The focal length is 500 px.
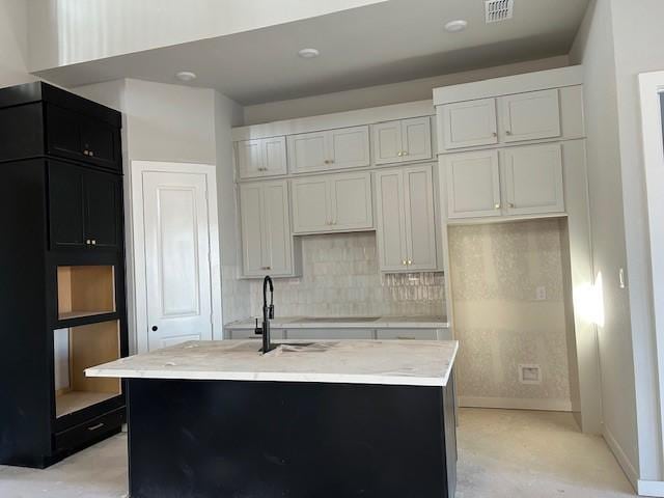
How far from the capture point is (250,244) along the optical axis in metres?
4.85

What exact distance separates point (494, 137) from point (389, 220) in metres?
1.10

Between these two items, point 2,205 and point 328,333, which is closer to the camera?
point 2,205

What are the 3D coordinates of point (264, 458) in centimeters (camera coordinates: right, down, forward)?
(-34, 105, 253)

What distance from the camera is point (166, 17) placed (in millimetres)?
3744

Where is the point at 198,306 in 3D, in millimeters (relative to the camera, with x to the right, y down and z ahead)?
(-1186, 512, 4480)

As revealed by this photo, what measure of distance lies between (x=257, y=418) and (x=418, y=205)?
8.00ft

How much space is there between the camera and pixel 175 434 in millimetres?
2668

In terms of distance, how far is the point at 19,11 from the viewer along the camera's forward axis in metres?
4.09

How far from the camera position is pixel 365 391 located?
93.4 inches

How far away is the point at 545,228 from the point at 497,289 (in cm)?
66

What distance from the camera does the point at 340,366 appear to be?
2.35 metres

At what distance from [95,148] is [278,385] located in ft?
8.64

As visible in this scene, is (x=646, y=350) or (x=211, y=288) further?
(x=211, y=288)

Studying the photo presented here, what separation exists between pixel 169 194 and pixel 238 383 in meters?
2.38

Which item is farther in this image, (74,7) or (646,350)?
(74,7)

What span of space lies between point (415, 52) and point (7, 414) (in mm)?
4064

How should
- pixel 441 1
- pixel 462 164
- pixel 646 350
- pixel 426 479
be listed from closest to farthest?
1. pixel 426 479
2. pixel 646 350
3. pixel 441 1
4. pixel 462 164

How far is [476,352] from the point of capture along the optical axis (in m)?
4.48

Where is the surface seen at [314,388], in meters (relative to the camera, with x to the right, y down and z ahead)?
(-0.08, 0.68, 2.45)

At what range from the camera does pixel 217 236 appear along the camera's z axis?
457 centimetres

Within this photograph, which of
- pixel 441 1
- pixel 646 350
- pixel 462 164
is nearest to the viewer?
pixel 646 350

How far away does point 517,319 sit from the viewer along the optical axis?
14.4ft
